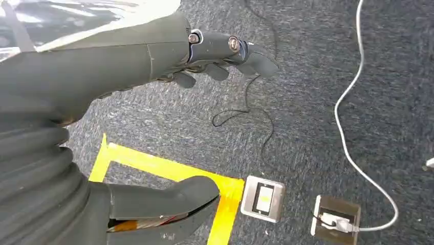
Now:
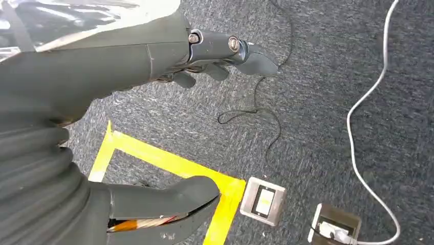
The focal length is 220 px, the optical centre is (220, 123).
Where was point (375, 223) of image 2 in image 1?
[374, 209]
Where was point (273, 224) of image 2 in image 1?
[275, 220]
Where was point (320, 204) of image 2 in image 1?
[319, 195]
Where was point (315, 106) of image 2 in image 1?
[304, 102]
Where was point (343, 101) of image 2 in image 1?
[329, 96]
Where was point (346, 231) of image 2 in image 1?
[347, 219]
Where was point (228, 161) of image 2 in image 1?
[225, 162]
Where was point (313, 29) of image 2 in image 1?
[295, 34]
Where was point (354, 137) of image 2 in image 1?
[343, 127]
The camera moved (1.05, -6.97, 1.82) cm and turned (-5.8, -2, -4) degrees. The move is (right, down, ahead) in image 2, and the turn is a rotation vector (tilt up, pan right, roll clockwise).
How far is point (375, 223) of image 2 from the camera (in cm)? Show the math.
Match in image 1: (374, 209)
Lens distortion: small
Corrected for the turn = (374, 209) rotated by (5.8, 2, 4) degrees = (374, 196)
Parallax in y = 196 - 223 = -27 px
Pixels from centre = 196 - 123 = 73 px
Depth = (focal length · move down - pixels from centre · move ahead) / parallax = (220 · (-6.97) - 73 · 1.82) / (-27) = (-1533.4 - 132.86) / (-27) = -1666.26 / (-27) = 61.7 cm
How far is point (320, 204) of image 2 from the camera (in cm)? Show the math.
Match in image 1: (319, 195)
Lens distortion: small
Corrected for the turn = (319, 195) rotated by (5.8, 2, 4) degrees = (321, 179)
Parallax in y = 179 - 204 = -25 px
Pixels from centre = 179 - 123 = 56 px
Depth = (focal length · move down - pixels from centre · move ahead) / parallax = (220 · (-6.97) - 56 · 1.82) / (-25) = (-1533.4 - 101.92) / (-25) = -1635.32 / (-25) = 65.4 cm
